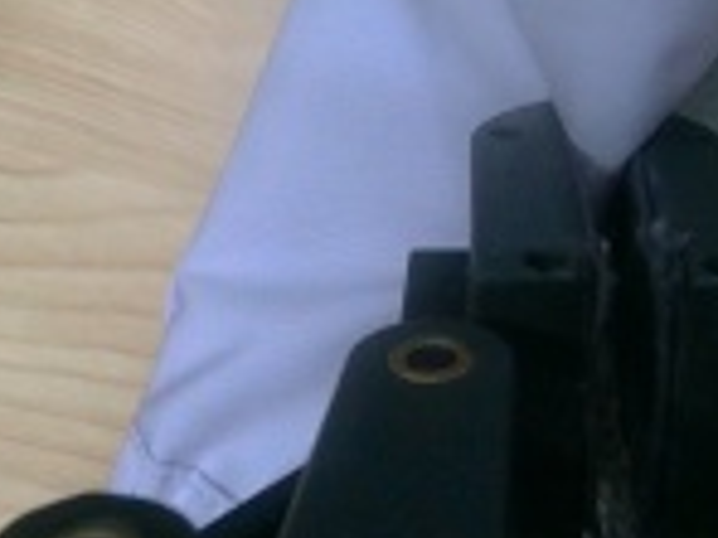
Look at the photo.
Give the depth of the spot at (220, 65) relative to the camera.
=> Roughly 21.2 cm from the viewpoint.
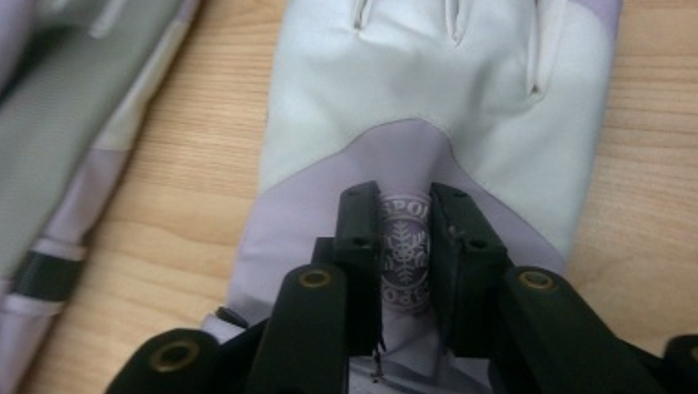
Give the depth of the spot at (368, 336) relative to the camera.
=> Roughly 7.3 cm from the viewpoint.
